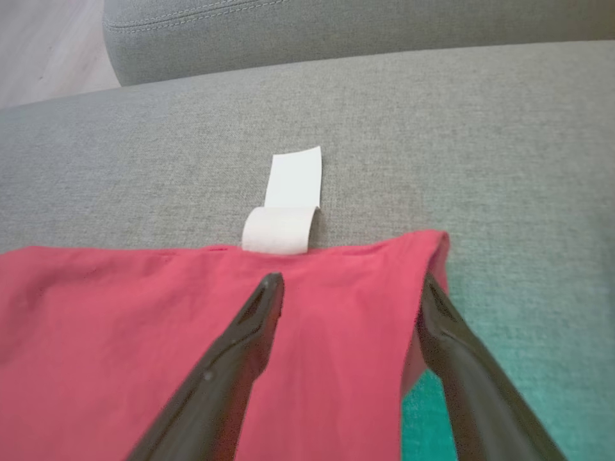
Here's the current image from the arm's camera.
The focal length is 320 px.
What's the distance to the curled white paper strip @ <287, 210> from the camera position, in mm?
137 mm from the camera.

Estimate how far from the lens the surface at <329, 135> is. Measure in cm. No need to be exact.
Around 16 cm.

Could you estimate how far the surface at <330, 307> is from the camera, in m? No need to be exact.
It's about 0.11 m away.

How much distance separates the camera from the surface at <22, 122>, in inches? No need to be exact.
I'd estimate 10 in.

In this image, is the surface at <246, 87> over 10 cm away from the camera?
Yes.

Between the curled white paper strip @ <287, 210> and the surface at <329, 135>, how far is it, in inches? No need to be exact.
Looks like 2 in.

